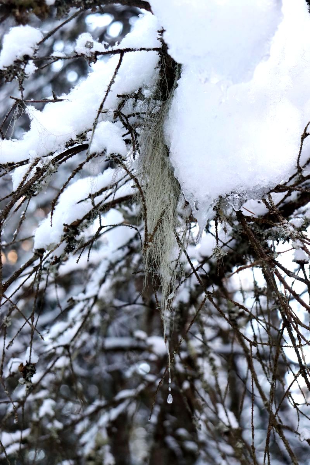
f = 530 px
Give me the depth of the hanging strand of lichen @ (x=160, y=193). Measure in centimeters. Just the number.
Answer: 37.9
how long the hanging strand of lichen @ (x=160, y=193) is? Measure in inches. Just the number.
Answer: 9.6
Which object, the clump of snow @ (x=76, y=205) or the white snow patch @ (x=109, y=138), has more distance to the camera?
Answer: clump of snow
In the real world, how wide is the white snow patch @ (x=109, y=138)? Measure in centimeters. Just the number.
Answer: 2.4
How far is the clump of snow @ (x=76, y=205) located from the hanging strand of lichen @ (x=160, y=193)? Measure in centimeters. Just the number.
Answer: 9.8
